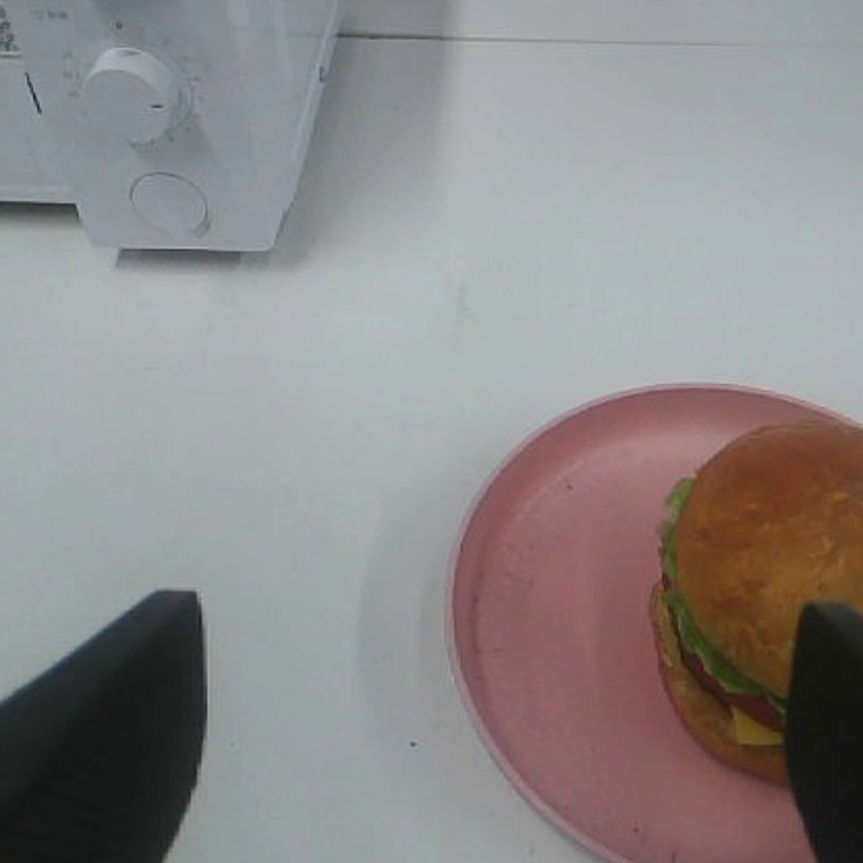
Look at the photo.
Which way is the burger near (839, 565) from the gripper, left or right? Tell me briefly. Right, no doubt.
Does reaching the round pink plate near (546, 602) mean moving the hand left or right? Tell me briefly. Should be right.
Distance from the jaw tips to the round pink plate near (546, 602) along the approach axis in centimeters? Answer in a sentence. The round pink plate near (546, 602) is 23.9 centimeters ahead.
